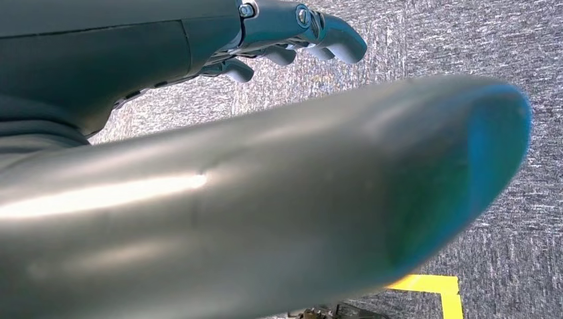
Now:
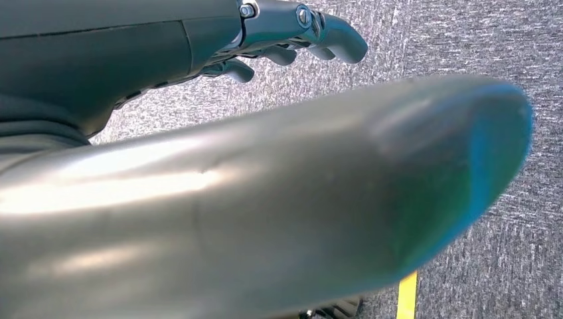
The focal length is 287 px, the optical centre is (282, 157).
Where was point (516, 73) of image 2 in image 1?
[526, 77]
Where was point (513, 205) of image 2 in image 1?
[555, 217]
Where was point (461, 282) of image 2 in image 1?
[515, 311]
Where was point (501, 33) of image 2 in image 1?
[502, 39]
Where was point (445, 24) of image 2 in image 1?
[442, 38]
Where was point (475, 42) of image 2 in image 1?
[476, 51]
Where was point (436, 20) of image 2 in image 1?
[432, 35]
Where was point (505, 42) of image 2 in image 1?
[508, 47]
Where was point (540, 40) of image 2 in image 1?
[544, 41]
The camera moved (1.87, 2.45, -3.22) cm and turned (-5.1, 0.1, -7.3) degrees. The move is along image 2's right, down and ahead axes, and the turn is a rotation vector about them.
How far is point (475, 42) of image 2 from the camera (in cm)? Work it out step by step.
Same point in image 1: (476, 51)
Lens distortion: small
Corrected for the turn = (476, 51) rotated by (5.1, -0.1, 7.3) degrees = (496, 48)
Parallax in x = 496 − 475 = 21 px
Pixels from centre = 496 − 282 = 214 px
Depth = (focal length × move right − pixels from centre × move ahead) ÷ parallax = (287 × 1.87 − 214 × (-3.22)) ÷ 21 = (536.69 − (-689.08)) ÷ 21 = 1225.77 ÷ 21 = 58.4 cm
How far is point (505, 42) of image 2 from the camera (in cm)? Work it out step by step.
Same point in image 1: (508, 47)
Lens distortion: small
Corrected for the turn = (508, 47) rotated by (5.1, -0.1, 7.3) degrees = (529, 48)
Parallax in x = 529 − 505 = 24 px
Pixels from centre = 529 − 282 = 247 px
Depth = (focal length × move right − pixels from centre × move ahead) ÷ parallax = (287 × 1.87 − 247 × (-3.22)) ÷ 24 = (536.69 − (-795.34)) ÷ 24 = 1332.03 ÷ 24 = 55.5 cm
